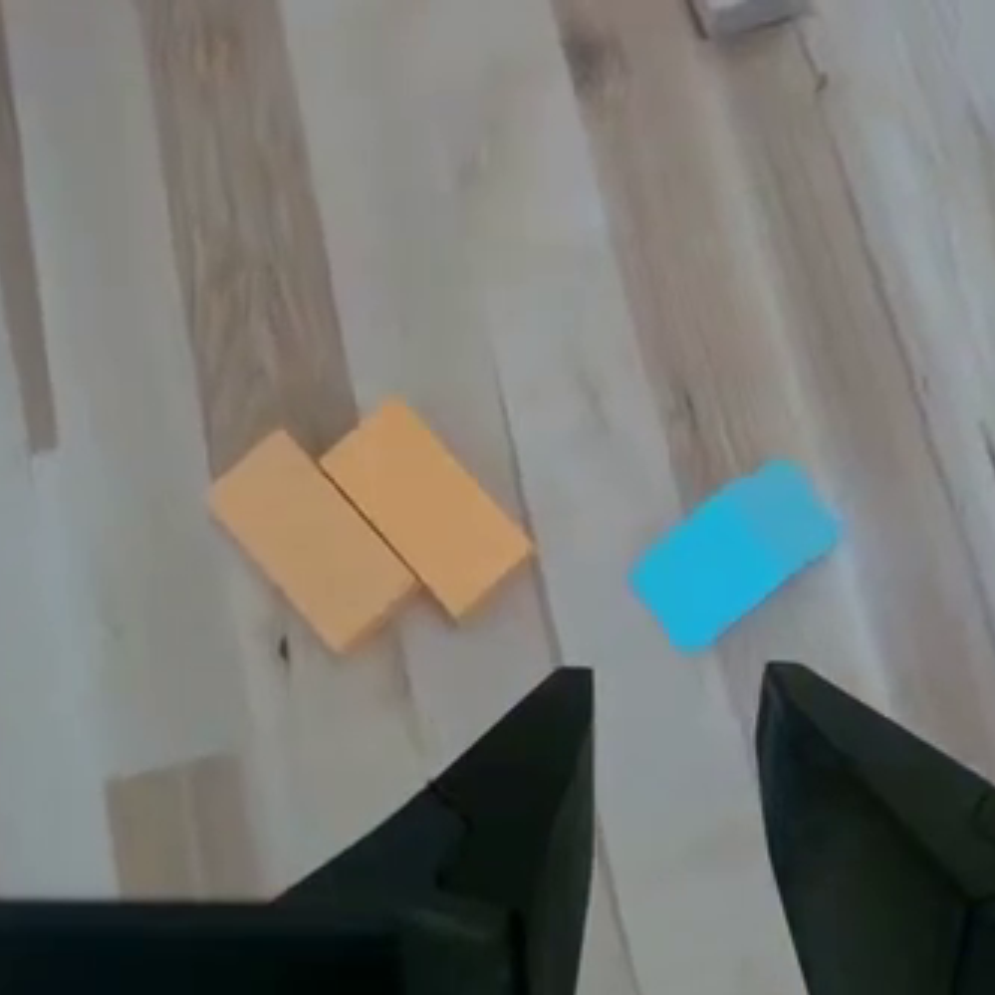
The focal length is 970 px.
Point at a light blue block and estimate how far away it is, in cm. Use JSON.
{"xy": [730, 554], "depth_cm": 25.8}
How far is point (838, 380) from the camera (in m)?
0.293
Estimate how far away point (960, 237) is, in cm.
30.2
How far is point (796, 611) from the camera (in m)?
0.279
